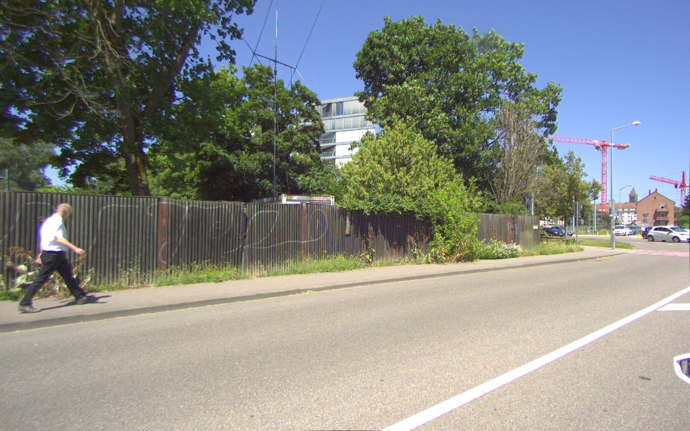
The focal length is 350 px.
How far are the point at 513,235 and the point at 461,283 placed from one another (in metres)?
11.2

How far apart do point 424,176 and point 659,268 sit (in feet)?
29.9

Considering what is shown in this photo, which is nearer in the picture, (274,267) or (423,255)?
(274,267)

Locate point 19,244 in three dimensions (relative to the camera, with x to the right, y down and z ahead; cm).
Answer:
(-665, 51, 716)

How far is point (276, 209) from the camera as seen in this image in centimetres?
1049

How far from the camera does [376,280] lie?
955 centimetres

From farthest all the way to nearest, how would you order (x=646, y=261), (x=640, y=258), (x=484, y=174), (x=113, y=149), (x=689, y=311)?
(x=484, y=174) > (x=113, y=149) > (x=640, y=258) > (x=646, y=261) > (x=689, y=311)

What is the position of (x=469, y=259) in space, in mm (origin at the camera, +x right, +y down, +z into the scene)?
(4876, 1601, 14144)

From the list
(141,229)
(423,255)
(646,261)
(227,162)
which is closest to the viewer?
(141,229)

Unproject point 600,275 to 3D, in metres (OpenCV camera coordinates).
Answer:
(7.59, 1.67, 10.63)

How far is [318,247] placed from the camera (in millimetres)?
11423

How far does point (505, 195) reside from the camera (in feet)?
67.4

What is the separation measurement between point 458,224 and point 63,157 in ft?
57.1

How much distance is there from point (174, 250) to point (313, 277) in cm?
355

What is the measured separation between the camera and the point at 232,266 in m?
9.52

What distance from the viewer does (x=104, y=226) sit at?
315 inches

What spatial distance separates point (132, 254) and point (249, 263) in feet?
9.56

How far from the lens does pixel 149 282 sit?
27.1 feet

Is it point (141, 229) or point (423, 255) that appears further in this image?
point (423, 255)

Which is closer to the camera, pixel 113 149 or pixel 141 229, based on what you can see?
pixel 141 229

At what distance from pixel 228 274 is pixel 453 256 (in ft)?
29.2

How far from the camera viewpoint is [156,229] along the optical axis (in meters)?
8.61

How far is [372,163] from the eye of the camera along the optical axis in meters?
16.3
